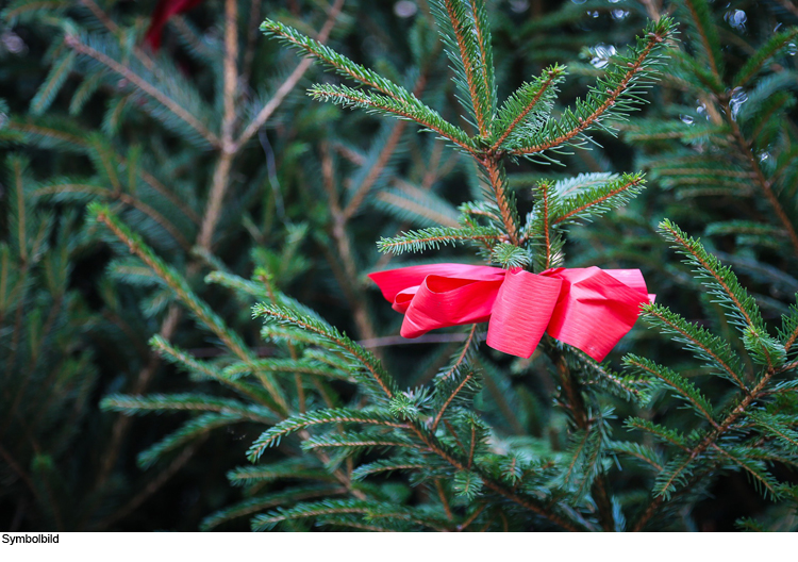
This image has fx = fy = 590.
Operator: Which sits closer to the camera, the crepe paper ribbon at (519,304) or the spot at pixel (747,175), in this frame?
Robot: The crepe paper ribbon at (519,304)
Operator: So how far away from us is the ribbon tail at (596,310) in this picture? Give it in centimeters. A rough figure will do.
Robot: 41 centimeters
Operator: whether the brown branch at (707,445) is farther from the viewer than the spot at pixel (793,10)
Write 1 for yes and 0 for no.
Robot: 0
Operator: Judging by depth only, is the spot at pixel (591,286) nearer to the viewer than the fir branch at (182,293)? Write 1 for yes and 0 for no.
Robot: 1
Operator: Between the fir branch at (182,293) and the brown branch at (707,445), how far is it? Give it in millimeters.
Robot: 480 millimeters
